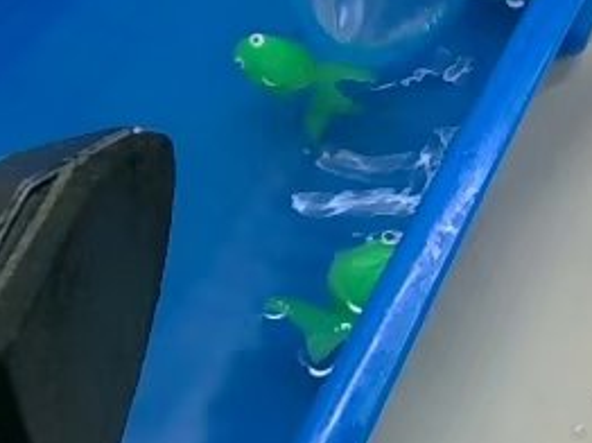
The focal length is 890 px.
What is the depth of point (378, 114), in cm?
25.0
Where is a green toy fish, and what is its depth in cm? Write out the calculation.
Location: (276, 64)
Edge pixels: (271, 36), (346, 111)
Span in the image = sqrt((346 - 271)^2 + (111 - 36)^2) = 106 px
True span ≈ 2.9 cm
Depth = focal length * true span / span in the image = 890 * 2.9 / 106 = 24.3 cm
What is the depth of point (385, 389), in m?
0.149
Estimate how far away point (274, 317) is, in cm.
21.6
